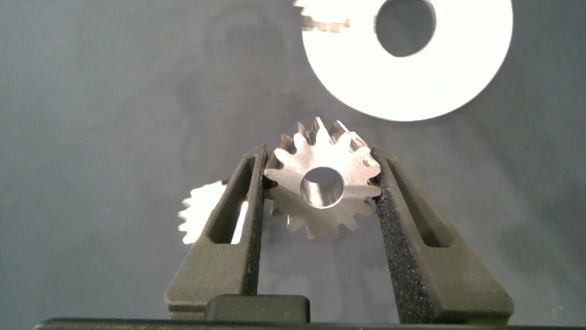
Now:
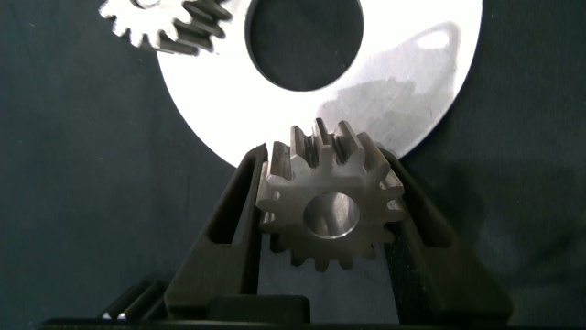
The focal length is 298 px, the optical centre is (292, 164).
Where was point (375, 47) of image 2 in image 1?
[434, 39]
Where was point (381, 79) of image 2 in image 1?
[435, 57]
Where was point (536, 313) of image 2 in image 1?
[513, 228]
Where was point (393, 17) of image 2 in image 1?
[446, 25]
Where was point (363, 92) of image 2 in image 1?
[423, 63]
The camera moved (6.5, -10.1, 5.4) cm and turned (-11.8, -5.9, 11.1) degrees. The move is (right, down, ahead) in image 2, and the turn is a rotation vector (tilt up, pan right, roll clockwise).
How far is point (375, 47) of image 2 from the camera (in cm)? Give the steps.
In image 1: (434, 39)
Lens distortion: small
Without the rotation = (434, 39) rotated by (11.8, 5.9, -11.1) degrees = (457, -86)
Parallax in y = -86 − 47 = -133 px
Pixels from centre = -86 − 164 = -250 px
Depth = (focal length × move down − pixels from centre × move ahead) / parallax = (298 × (-10.1) − (-250) × 5.4) / (-133) = (-3009.8 − (-1350)) / (-133) = -1659.8 / (-133) = 12.5 cm
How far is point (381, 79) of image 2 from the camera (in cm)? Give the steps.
In image 1: (435, 57)
Lens distortion: small
Without the rotation = (435, 57) rotated by (11.8, 5.9, -11.1) degrees = (460, -63)
Parallax in y = -63 − 79 = -142 px
Pixels from centre = -63 − 164 = -227 px
Depth = (focal length × move down − pixels from centre × move ahead) / parallax = (298 × (-10.1) − (-227) × 5.4) / (-142) = (-3009.8 − (-1225.8)) / (-142) = -1784 / (-142) = 12.6 cm
